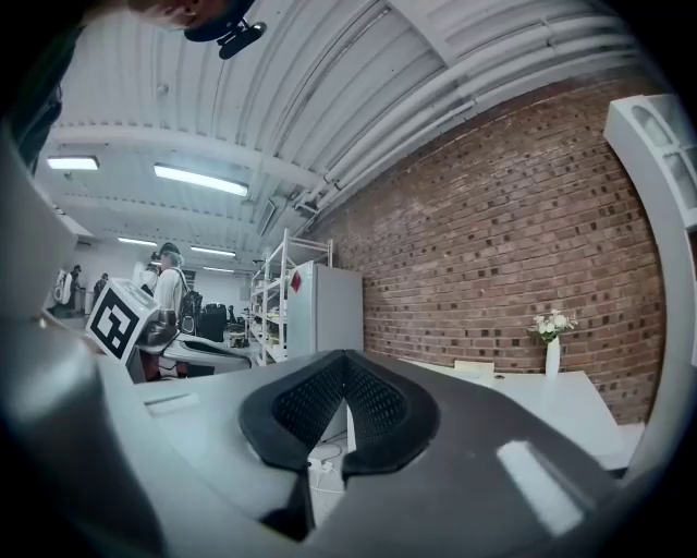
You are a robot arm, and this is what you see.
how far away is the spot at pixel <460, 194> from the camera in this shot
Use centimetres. Close to 97.6 cm.
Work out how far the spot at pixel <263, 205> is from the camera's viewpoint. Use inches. I'd estimate 107.7 in.
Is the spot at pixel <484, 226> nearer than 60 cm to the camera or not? no
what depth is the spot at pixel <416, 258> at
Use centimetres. About 122.5 cm from the camera.
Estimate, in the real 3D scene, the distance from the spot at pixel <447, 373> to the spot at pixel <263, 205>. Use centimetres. About 343.2 cm, straight-line.
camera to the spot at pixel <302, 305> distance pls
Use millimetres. It's 1301 mm away.
